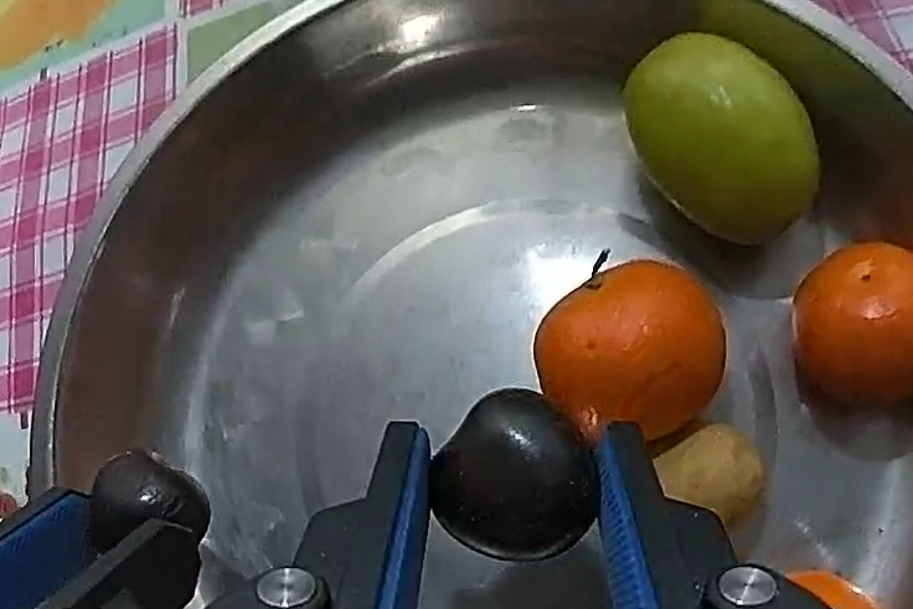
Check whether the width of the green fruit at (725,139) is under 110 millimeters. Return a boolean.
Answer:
true
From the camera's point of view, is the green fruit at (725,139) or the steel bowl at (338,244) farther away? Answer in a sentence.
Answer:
Looking at the steel bowl at (338,244) and the green fruit at (725,139), the one further back is the steel bowl.
